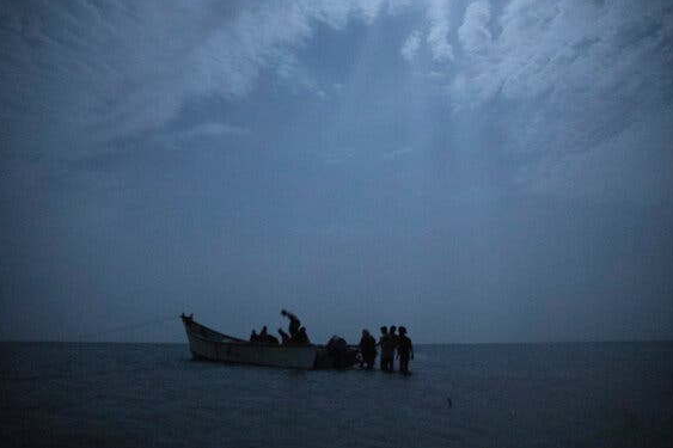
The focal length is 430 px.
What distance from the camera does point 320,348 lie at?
23.1m

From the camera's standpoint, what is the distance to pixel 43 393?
1317 cm

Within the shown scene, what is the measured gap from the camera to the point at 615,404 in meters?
12.4

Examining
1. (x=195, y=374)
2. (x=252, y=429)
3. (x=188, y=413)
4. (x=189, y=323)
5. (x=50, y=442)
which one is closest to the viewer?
(x=50, y=442)

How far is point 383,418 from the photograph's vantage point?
31.9ft

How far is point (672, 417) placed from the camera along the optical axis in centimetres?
1032

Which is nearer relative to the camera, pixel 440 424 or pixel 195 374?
pixel 440 424

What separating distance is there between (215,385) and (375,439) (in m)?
9.98

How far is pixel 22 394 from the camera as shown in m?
12.9

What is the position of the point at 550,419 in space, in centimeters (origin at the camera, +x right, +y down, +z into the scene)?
(494, 456, 987)

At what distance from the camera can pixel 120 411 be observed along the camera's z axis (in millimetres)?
10069

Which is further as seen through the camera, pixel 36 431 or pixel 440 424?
pixel 440 424

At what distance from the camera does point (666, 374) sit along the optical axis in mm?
23975

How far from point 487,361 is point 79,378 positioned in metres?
37.4

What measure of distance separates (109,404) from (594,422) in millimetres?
11972

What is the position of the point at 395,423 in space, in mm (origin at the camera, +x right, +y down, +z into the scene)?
(1266, 4357, 9217)

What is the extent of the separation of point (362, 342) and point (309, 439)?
15887mm

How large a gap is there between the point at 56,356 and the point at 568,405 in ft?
156

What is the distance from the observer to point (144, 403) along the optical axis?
37.6 ft

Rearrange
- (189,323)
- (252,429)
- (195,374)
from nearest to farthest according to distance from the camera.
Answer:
(252,429) → (195,374) → (189,323)

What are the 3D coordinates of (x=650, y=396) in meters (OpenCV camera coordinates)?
(10.50, 5.79, 14.32)

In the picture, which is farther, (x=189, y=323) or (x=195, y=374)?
(x=189, y=323)

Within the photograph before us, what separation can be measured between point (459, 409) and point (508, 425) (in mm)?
2233
